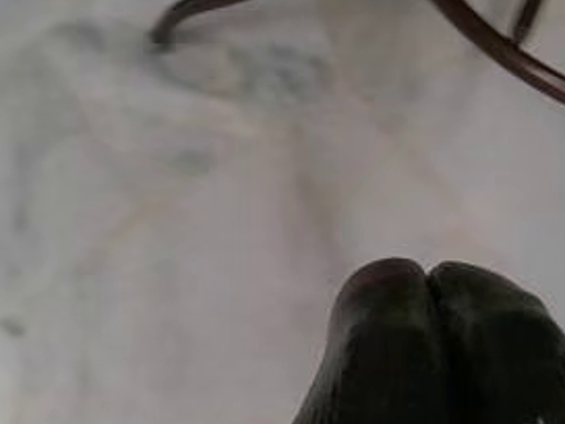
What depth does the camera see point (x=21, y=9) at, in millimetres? 1094 millimetres
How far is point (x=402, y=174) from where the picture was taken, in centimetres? 82 centimetres
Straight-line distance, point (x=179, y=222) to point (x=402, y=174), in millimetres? 238 millimetres
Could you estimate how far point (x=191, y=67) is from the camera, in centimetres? 96 centimetres
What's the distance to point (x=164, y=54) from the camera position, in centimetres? 98 centimetres
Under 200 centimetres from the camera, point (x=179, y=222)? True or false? True
